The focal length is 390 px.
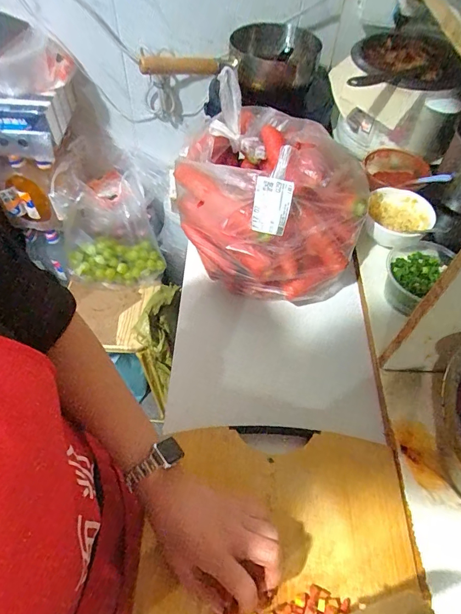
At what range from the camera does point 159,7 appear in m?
0.803

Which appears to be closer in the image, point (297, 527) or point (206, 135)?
point (297, 527)

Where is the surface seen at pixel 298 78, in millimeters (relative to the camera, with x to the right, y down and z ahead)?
(131, -440, 760)

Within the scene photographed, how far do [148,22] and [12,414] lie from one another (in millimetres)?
915

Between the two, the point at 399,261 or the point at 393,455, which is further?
the point at 399,261

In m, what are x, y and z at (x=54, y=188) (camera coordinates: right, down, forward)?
(-0.444, -0.298, 0.996)

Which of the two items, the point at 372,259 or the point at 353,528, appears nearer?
the point at 353,528

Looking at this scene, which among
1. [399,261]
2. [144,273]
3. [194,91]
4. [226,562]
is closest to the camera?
[226,562]

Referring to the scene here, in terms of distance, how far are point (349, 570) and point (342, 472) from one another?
93 mm

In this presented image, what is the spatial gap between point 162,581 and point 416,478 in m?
0.290

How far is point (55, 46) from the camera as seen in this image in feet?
2.871

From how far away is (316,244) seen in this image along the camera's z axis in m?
0.566

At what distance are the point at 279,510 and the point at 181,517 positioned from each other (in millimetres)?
114

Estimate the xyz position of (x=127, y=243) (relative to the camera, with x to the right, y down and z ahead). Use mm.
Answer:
(-289, -180, 1110)

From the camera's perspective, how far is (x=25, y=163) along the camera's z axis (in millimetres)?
967

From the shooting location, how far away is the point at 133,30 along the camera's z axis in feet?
2.806

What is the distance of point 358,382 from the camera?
0.527 metres

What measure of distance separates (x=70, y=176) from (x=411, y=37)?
80.2 centimetres

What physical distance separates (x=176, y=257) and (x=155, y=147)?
0.326 metres

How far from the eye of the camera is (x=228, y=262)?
1.824 ft

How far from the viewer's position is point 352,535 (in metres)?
0.412

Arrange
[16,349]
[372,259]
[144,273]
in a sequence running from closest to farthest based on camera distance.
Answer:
[16,349] → [372,259] → [144,273]

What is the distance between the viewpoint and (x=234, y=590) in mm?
343
